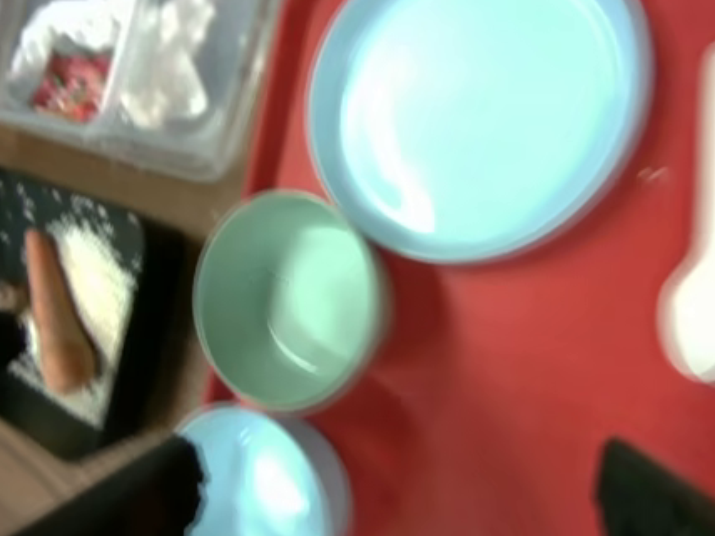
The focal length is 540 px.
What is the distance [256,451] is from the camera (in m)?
0.353

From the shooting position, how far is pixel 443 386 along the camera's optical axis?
302 mm

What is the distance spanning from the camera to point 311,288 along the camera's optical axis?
34.3 centimetres

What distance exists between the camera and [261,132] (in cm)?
36.0

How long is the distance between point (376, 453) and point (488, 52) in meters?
0.239

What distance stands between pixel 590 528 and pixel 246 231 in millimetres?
245

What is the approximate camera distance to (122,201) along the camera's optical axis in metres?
0.435

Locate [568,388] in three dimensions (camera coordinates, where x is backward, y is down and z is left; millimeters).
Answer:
(-270, 61, -108)

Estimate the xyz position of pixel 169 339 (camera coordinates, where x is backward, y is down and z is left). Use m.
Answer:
(-0.403, 0.052, 0.135)

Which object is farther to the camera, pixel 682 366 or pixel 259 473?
pixel 259 473

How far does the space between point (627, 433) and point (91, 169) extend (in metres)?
0.432

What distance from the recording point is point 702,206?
0.243m

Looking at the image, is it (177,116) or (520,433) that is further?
(177,116)

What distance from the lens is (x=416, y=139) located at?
31.7 cm

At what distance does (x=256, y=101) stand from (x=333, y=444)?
0.231 metres

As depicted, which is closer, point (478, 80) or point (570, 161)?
point (570, 161)

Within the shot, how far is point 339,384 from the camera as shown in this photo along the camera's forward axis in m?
0.297

